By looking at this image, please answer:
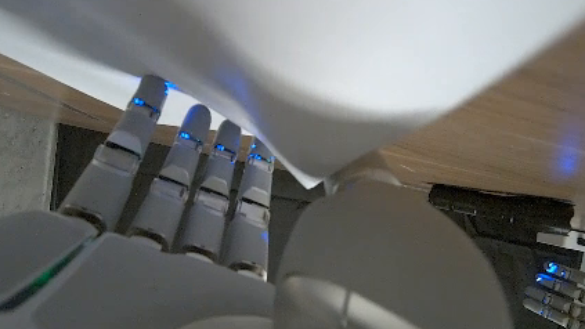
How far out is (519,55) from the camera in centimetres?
8.7

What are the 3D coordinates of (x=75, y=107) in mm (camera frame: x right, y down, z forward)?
(-254, -62, 329)

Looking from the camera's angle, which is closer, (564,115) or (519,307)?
(564,115)

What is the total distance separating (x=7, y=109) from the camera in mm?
533

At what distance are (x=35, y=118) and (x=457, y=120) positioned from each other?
32.38 inches

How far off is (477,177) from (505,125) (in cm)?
18.0

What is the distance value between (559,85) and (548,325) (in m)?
1.239

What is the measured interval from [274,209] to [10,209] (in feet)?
2.037

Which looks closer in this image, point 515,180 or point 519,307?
point 515,180

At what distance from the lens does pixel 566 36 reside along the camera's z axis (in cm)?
7.7

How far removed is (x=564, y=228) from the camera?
0.339 metres

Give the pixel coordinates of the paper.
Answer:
(371, 20)

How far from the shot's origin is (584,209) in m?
0.389

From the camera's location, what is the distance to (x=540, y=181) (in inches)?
10.46

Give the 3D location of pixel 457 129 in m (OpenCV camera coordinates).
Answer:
(0.076, -0.015, 0.159)

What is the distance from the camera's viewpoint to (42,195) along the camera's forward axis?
0.700 m

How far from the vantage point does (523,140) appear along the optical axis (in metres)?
0.159
